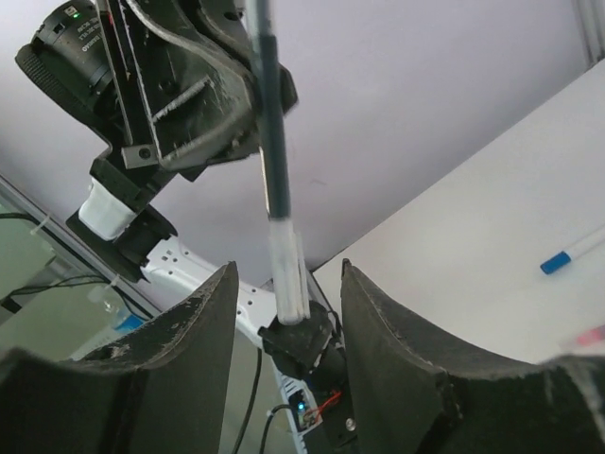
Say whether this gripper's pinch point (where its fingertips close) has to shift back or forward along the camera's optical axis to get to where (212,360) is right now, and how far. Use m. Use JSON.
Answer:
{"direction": "back", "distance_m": 0.053}

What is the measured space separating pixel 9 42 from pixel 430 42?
0.677 metres

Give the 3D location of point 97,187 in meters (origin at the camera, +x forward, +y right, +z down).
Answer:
(0.430, -0.219, -0.042)

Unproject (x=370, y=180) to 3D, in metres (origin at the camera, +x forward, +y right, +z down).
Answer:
(0.819, 0.134, -0.093)

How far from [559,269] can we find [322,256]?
0.446 metres

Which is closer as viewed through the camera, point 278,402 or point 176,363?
point 176,363

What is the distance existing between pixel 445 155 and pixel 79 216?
67.6 cm

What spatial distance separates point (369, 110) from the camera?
2.495 ft

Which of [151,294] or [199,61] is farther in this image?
[151,294]

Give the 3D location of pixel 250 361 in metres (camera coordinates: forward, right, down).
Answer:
(0.709, -0.092, 0.235)

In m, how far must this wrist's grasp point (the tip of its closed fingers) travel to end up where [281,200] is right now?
0.027

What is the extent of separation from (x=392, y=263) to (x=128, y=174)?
48.5 centimetres

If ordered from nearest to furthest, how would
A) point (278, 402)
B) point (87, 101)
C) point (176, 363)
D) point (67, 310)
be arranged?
1. point (176, 363)
2. point (87, 101)
3. point (278, 402)
4. point (67, 310)

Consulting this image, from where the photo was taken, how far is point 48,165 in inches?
25.57

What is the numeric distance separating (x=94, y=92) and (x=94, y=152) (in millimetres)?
446

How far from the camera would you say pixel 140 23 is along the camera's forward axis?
0.195 m

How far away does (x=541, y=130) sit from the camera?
2.387ft

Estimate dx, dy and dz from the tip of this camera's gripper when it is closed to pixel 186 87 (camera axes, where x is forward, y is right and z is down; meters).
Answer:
(0.039, -0.049, -0.082)

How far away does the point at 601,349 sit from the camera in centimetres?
42.5

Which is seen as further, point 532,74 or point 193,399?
point 532,74

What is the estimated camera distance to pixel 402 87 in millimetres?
759

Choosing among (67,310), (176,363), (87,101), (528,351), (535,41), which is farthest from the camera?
(535,41)

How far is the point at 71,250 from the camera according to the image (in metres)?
0.693

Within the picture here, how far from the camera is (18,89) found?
597mm

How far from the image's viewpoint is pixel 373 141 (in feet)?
2.585

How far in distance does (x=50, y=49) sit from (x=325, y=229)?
0.632 m

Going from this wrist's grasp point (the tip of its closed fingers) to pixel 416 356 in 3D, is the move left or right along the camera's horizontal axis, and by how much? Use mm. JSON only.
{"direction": "right", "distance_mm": 25}
